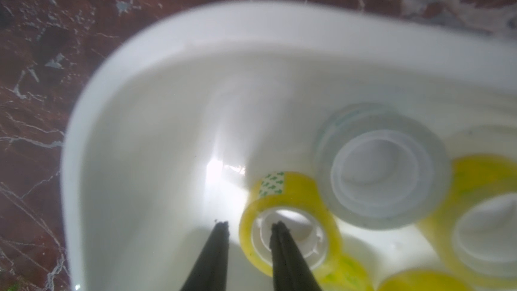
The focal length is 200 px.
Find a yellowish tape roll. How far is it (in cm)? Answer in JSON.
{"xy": [284, 199], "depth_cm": 9.1}
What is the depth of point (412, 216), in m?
0.08
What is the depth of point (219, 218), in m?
0.12
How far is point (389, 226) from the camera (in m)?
0.08
